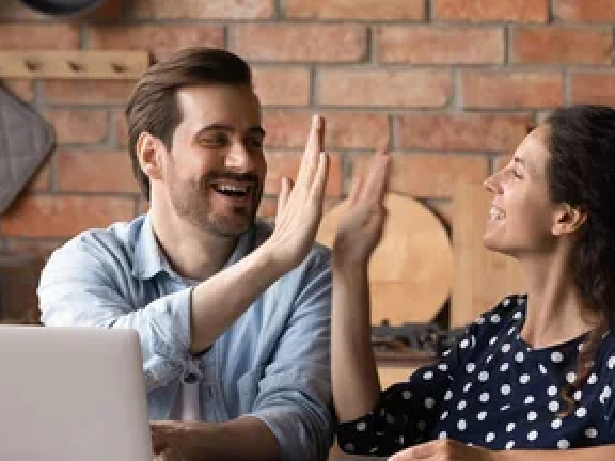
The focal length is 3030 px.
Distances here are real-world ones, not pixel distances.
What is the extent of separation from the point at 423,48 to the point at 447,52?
5cm

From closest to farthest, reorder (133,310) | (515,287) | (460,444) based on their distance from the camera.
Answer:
(460,444) → (133,310) → (515,287)

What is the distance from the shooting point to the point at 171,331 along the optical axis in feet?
13.7

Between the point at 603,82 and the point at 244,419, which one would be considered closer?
the point at 244,419

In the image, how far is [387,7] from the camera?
6666mm

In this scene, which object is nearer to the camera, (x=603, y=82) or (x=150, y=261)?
(x=150, y=261)

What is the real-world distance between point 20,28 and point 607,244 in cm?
300

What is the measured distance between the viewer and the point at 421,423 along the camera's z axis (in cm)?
435

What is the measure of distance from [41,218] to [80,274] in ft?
7.92

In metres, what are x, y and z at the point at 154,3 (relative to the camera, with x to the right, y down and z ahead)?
(-0.34, -0.51, 6.78)

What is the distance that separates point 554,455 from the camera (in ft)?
12.3

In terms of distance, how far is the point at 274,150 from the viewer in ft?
22.1

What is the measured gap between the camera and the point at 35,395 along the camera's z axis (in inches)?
146

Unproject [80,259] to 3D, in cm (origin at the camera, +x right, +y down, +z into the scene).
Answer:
(-34, 4, 453)

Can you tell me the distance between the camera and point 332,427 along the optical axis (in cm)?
436

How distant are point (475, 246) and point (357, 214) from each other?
2.39 m

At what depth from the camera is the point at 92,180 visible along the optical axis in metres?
6.86

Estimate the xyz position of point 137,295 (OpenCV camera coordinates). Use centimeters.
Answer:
(-25, 10, 454)

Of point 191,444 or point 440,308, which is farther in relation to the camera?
point 440,308

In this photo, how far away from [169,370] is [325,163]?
16.1 inches

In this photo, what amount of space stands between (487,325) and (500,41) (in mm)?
2357

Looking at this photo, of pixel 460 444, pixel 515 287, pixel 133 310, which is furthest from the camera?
pixel 515 287

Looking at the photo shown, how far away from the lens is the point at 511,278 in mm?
6411
